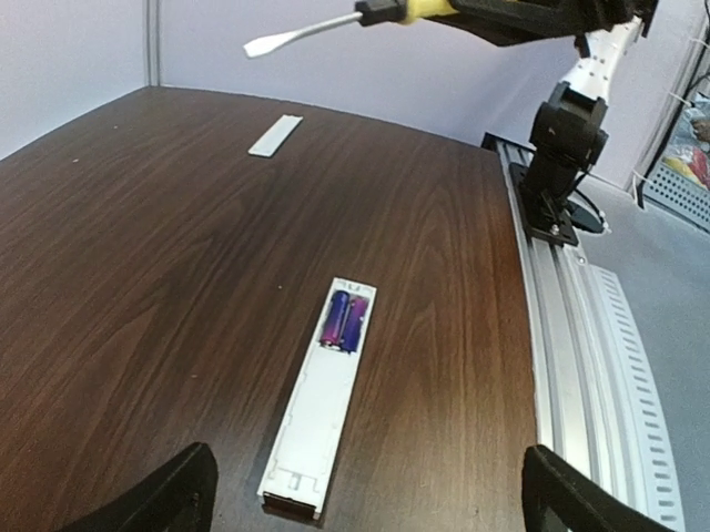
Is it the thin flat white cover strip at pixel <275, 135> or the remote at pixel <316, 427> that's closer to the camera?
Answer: remote
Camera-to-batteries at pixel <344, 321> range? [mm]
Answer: 224
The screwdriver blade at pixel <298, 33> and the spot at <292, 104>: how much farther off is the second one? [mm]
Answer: 472
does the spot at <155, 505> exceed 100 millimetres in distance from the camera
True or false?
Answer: False
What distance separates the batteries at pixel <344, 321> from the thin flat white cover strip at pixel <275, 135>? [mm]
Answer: 343
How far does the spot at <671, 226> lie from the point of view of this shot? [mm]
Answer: 526
